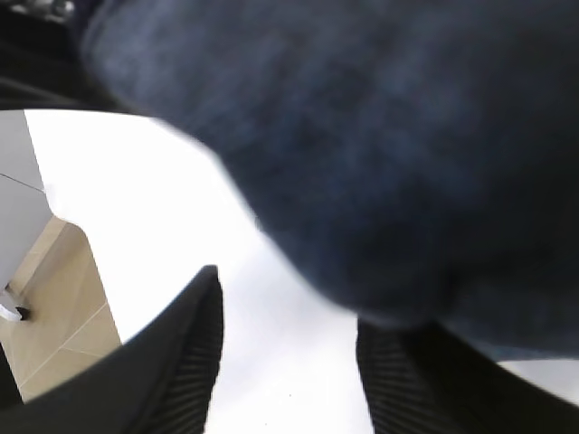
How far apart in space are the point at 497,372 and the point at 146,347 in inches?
2.32

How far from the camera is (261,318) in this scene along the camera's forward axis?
235mm

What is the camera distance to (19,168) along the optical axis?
5.276 ft

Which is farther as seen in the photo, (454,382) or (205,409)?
(205,409)

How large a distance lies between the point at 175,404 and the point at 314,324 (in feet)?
0.494

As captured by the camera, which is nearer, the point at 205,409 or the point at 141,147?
the point at 205,409

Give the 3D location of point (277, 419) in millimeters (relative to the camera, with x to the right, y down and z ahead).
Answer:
(-7, 102, 209)

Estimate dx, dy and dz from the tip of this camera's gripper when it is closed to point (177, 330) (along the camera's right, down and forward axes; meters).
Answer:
(-0.020, -0.001, -0.037)

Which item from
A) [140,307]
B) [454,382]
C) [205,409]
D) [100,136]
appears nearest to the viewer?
[454,382]

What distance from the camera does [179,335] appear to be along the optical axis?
8.2cm

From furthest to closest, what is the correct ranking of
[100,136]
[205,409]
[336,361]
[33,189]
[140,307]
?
[33,189], [100,136], [140,307], [336,361], [205,409]

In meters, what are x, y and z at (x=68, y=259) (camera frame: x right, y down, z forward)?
(-0.856, 0.225, 1.714)

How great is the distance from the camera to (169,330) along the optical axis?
84 millimetres

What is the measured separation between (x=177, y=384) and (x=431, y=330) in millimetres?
47

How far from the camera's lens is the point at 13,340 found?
1.697m

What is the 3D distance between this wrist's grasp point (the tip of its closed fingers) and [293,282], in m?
0.115

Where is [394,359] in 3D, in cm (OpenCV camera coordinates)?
(1.9, 3.0, 8.3)

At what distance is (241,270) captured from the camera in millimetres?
255

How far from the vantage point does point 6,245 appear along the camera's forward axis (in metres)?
1.715

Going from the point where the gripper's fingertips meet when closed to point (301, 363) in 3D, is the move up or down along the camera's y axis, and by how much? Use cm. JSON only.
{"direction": "down", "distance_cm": 5.3}

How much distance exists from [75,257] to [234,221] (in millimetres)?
1638

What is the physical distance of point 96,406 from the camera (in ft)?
0.201

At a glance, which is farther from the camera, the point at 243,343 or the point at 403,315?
the point at 243,343

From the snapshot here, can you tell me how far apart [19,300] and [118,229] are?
5.811 feet

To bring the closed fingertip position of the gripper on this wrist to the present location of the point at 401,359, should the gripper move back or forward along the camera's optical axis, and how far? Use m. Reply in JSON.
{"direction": "back", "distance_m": 0.042}

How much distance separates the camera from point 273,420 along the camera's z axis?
21.0 centimetres

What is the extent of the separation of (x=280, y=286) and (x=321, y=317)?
0.101 ft
